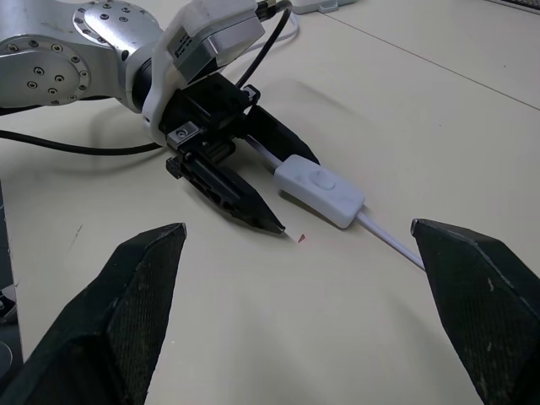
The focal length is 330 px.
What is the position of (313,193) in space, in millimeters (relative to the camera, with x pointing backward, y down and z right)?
(-209, -5, 30)

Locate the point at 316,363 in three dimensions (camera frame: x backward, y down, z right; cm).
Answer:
(-15.9, 7.7, 2.5)

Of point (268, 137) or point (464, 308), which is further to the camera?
point (268, 137)

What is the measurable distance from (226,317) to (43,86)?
19.2cm

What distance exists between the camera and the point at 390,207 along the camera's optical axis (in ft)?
0.721

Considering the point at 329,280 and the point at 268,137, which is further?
the point at 268,137

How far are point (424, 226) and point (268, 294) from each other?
4.38 inches

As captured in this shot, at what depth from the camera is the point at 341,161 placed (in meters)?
0.248

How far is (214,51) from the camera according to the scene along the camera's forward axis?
6.50 inches

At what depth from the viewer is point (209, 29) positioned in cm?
16.2

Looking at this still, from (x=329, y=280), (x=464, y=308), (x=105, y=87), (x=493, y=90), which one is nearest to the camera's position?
(x=464, y=308)

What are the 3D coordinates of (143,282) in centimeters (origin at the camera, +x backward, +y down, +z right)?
(-7.0, 1.7, -2.6)

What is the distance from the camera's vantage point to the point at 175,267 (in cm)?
9.4

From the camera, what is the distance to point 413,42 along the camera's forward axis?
35.6 centimetres

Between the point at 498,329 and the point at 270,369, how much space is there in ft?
0.388

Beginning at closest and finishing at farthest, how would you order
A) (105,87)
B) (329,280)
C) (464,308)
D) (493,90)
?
(464,308)
(329,280)
(105,87)
(493,90)

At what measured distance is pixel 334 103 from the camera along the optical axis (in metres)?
0.297

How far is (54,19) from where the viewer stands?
20.8cm

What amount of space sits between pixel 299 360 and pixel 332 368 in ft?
0.051

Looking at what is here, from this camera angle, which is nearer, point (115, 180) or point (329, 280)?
point (329, 280)

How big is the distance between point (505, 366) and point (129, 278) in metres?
0.074

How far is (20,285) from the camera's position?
20.6 centimetres
